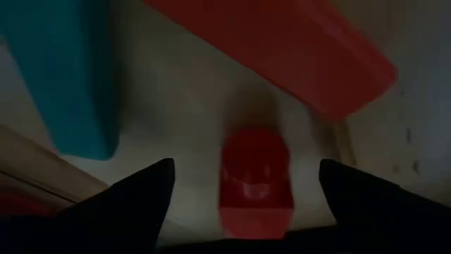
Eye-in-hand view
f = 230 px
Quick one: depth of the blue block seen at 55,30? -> 5.8 centimeters.
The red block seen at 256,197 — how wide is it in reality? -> 3.0 centimeters.
